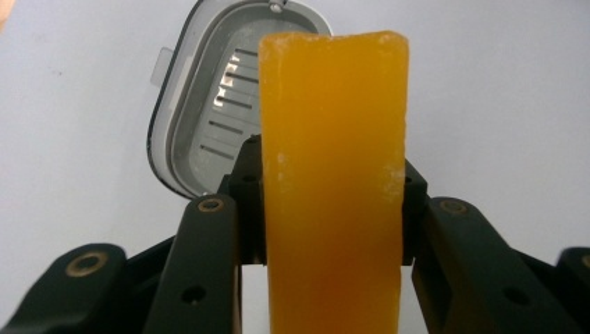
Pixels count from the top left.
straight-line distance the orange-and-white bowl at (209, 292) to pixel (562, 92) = no orange-and-white bowl in this image
